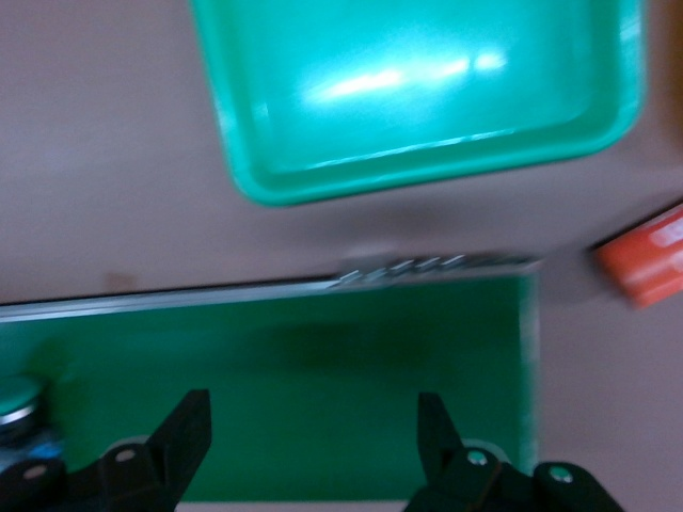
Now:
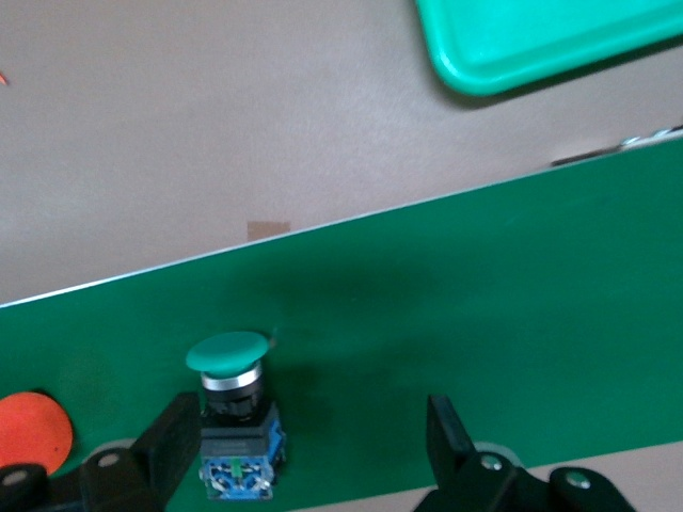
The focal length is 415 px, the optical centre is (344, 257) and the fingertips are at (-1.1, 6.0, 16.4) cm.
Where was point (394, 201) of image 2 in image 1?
[210, 272]
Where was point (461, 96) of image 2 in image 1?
[257, 201]
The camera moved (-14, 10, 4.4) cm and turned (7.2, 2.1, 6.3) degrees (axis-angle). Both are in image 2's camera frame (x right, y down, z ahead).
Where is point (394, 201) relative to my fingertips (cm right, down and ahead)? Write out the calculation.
Match in image 1: (210, 272)
Lens distortion: small
Corrected for the turn = (210, 272) rotated by (-7.2, -2.1, -6.3) degrees = (196, 341)
Shift in x = 196 - 394 = -198 px
Pixels from centre = 196 - 344 = -148 px
Depth = (focal length * move right - pixels from centre * move ahead) / shift = (415 * (-14) - (-148) * 4.4) / (-198) = (-5810 - (-651.2)) / (-198) = -5158.8 / (-198) = 26.1 cm
Right of the camera = (x - centre x) * depth / focal length = (394 - 344) * 26.1 / 415 = 3.1 cm
Down from the camera = (y - centre y) * depth / focal length = (201 - 257) * 26.1 / 415 = -3.5 cm
From the fingertips = (right, down, depth) - fingertips = (3.1, -3.5, 26.1) - (-1.1, 6.0, 16.4) = (4.2, -9.5, 9.7) cm
Would closing now pinch that exact spot? no
